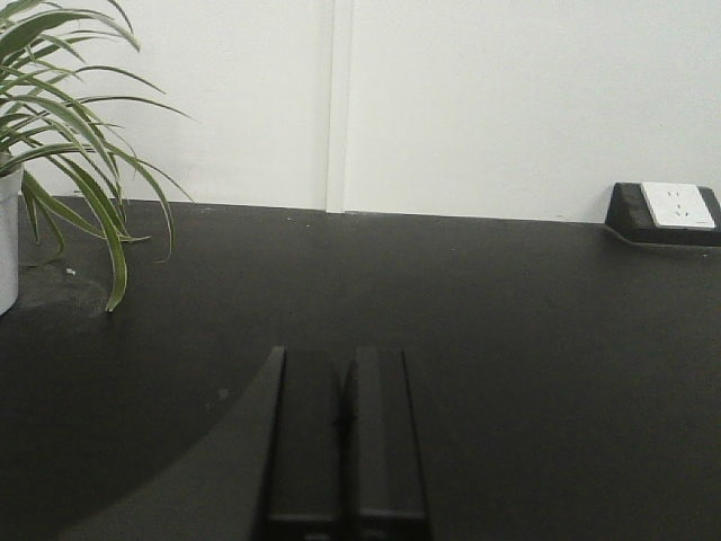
distance from pixel (x=316, y=102) to the narrow vertical strip at (x=339, y=102): 0.03 m.
the narrow vertical strip at (x=339, y=102) vs pixel (x=537, y=431) farther: The narrow vertical strip at (x=339, y=102).
range to pixel (x=87, y=135): 0.40 m.
which nearer pixel (x=165, y=116) or pixel (x=23, y=319): Pixel (x=23, y=319).
dist pixel (x=87, y=135) to pixel (x=127, y=144): 0.45 m.
camera range to pixel (x=316, y=102): 0.81 m.
pixel (x=127, y=144) observed depth: 0.82 m.
pixel (x=286, y=127) depth value: 0.82 m.
